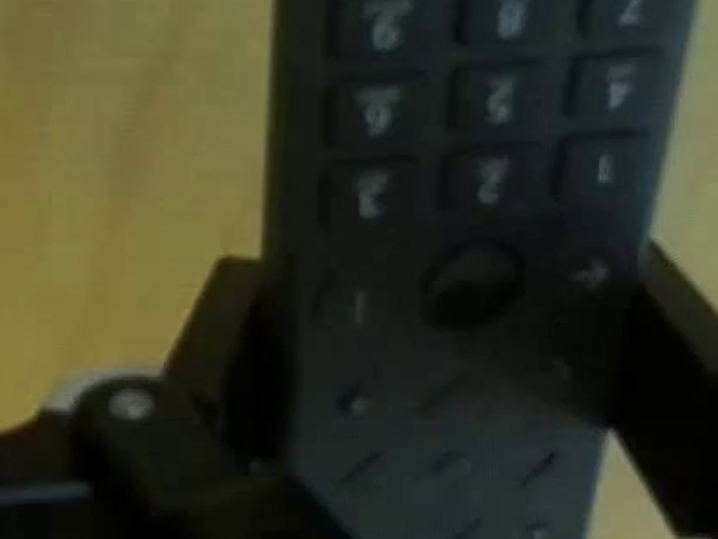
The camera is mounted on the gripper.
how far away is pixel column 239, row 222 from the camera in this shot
24.1 centimetres.
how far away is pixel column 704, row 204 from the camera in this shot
25.0 centimetres.
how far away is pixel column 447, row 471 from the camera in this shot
15.8 centimetres.
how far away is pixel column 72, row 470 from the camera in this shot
11.9 centimetres.
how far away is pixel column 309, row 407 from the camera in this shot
14.8 centimetres.
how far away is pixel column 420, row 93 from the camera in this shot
13.3 centimetres.
